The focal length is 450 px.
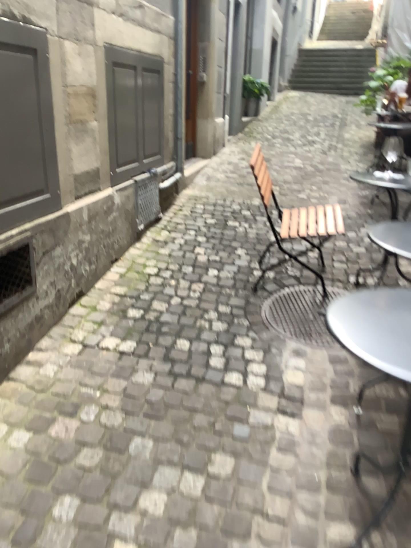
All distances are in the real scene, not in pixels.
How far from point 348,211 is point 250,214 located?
98 cm

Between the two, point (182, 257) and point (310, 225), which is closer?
point (310, 225)

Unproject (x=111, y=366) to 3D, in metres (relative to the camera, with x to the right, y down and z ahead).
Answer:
(-0.46, 0.48, 2.21)

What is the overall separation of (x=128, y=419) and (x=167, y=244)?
182 centimetres

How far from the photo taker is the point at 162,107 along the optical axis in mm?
3775

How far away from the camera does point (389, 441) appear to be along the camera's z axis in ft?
5.97

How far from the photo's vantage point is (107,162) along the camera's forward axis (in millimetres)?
2871

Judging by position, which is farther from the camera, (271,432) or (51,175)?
(51,175)

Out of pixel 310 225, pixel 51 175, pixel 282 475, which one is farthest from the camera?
pixel 310 225

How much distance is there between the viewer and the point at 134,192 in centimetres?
334

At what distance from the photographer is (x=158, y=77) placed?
3.62 m

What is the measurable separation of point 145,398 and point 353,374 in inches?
40.8

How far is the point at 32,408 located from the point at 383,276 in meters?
2.50

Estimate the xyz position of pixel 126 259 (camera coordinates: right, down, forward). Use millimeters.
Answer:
(-565, -65, 3236)

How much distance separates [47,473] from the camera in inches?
64.7

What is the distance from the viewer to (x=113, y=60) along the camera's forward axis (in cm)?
279

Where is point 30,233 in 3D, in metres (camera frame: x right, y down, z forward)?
(-0.83, -0.16, 2.13)

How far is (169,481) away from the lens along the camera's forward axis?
5.40 feet

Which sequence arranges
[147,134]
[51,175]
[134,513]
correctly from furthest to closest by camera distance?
[147,134]
[51,175]
[134,513]

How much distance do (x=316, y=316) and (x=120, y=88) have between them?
1.93m

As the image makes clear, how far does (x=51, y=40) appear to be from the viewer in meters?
2.11

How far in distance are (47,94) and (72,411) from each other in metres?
1.47

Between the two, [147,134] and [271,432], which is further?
[147,134]
